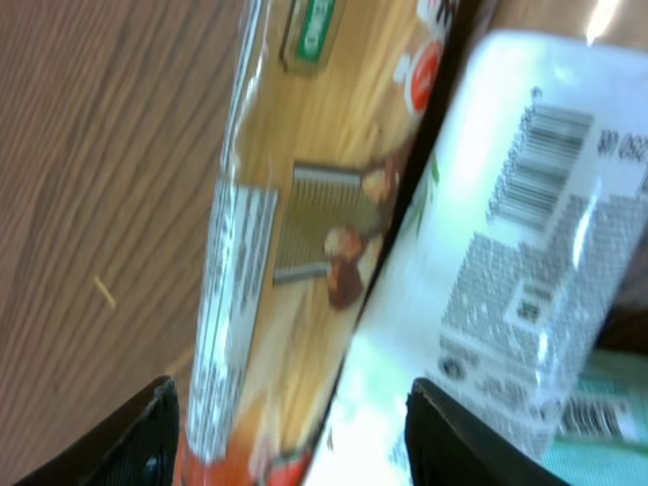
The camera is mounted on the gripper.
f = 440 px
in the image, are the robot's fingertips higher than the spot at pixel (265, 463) Yes.
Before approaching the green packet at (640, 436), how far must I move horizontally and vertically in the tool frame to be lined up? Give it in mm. Right by 94 millimetres and down by 25 millimetres.
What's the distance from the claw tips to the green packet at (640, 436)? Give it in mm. 98 millimetres.
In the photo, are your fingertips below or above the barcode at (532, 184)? Below.
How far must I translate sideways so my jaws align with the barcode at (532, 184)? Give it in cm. Right by 5.6 centimetres.
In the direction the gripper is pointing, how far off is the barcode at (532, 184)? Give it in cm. 2.6 centimetres.
